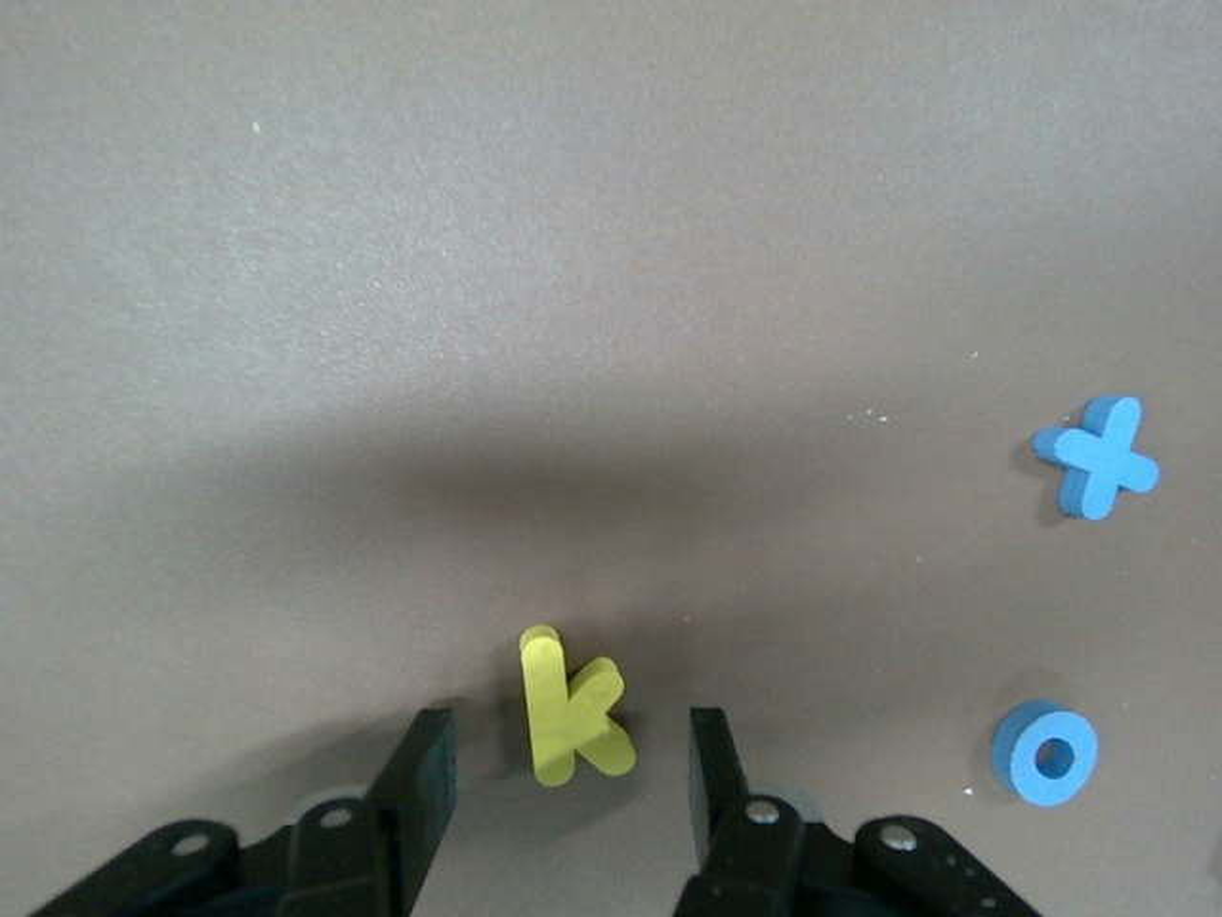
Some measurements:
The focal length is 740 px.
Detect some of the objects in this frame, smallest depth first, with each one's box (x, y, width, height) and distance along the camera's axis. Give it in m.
- yellow letter k: [519, 625, 117, 162]; 0.155 m
- blue plus sign: [1033, 395, 126, 125]; 0.173 m
- blue ring: [993, 699, 107, 107]; 0.187 m

